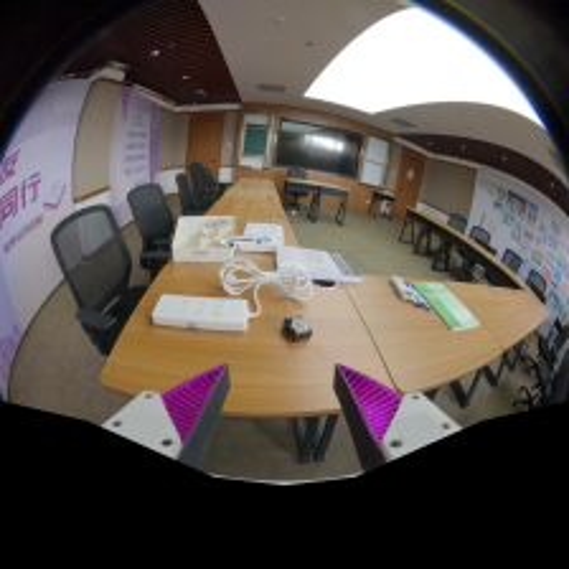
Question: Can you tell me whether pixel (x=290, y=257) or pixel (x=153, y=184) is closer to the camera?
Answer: Pixel (x=290, y=257) is closer.

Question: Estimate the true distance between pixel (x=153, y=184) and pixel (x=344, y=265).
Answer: It comes to 1.47 m.

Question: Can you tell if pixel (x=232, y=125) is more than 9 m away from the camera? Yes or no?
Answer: No

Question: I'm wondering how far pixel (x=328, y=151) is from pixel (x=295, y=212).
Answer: Around 2.14 m, point to point.

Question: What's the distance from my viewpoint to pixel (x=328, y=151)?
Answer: Looks like 4.94 m.

